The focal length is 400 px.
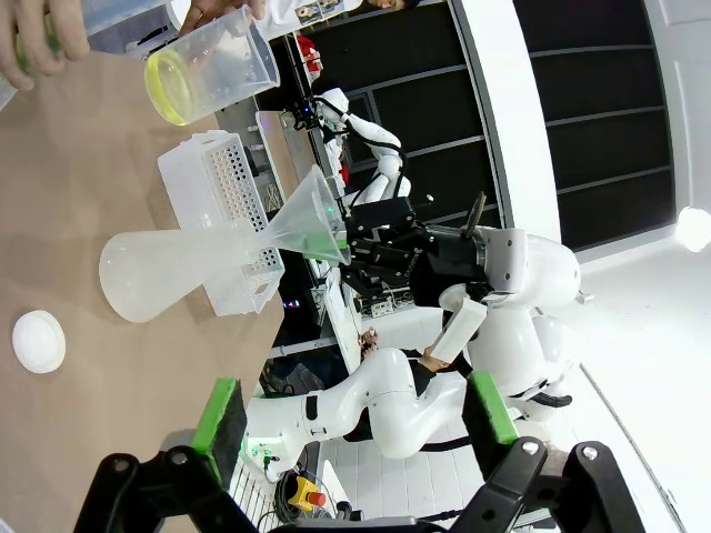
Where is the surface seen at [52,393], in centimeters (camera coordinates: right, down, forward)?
(-25.2, 10.0, 26.0)

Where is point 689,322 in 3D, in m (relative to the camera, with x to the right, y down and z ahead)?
(3.326, 0.471, 2.952)

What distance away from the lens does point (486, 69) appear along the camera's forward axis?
12.137 feet

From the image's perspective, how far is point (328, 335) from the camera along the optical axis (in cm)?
221.5

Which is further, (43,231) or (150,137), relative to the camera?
(150,137)

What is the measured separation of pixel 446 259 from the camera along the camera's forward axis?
0.386 metres

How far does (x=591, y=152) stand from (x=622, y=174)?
0.600 metres

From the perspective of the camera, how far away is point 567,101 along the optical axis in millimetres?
3843

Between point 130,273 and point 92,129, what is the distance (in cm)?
18.8

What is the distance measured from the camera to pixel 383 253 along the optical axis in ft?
1.321

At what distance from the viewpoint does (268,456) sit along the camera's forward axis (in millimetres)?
842

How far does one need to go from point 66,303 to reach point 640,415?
3388mm

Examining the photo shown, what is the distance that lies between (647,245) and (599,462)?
588.7 centimetres

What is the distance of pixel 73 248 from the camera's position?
0.332 m

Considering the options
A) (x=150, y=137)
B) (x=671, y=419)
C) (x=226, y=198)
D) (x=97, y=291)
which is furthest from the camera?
(x=671, y=419)

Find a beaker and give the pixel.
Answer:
(211, 66)

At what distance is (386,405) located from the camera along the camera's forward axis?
0.773 m

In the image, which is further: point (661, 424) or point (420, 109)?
point (420, 109)
